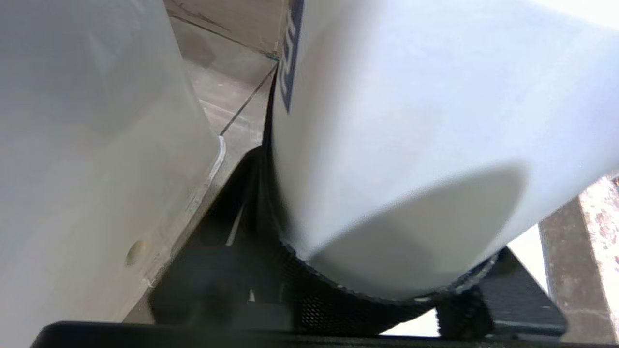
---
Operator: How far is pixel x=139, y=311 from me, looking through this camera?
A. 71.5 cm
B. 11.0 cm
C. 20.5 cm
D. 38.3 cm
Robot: C
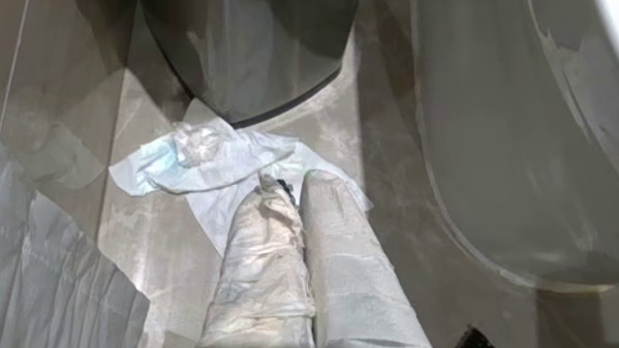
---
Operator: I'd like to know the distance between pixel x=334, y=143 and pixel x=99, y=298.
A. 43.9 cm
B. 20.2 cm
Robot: A
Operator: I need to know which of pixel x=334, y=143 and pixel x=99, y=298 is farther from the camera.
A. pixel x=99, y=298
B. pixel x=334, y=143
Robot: B
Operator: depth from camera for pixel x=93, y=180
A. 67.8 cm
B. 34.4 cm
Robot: A
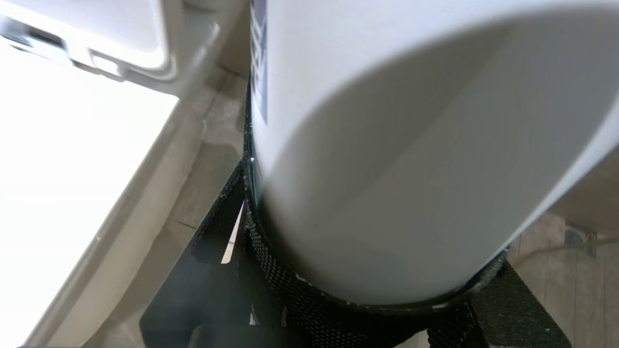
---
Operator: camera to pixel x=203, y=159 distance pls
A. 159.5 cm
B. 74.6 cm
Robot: B
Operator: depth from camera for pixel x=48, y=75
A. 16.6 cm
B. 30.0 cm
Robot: B
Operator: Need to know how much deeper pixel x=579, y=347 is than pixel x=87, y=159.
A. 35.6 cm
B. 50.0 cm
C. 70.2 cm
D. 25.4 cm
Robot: B
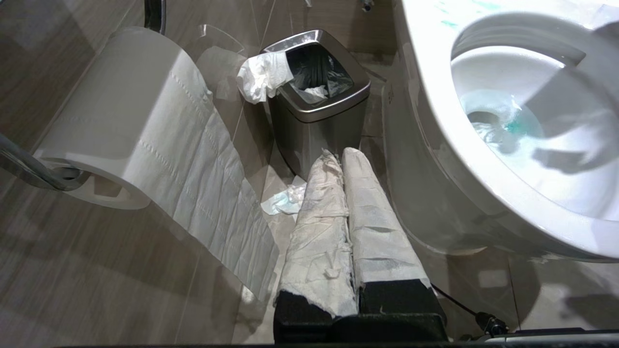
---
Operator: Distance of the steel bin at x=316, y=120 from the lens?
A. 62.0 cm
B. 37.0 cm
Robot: A
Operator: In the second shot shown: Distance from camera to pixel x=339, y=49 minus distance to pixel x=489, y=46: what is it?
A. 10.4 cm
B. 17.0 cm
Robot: A
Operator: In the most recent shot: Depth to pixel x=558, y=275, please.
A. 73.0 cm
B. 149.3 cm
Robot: A
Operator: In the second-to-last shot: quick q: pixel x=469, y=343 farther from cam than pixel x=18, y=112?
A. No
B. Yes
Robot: A
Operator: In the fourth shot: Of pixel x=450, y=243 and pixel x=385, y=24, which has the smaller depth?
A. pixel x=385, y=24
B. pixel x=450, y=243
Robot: B
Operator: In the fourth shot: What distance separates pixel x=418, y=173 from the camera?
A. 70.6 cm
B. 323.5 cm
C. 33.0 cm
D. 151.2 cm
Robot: A
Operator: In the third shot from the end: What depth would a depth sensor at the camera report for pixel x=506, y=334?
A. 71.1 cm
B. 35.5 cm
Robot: A
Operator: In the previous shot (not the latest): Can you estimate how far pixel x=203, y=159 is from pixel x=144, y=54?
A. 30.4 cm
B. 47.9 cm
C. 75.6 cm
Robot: B
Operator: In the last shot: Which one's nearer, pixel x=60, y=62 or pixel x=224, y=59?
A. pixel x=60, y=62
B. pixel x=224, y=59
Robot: A
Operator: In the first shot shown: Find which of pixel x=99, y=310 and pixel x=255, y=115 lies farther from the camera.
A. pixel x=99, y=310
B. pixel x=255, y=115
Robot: B
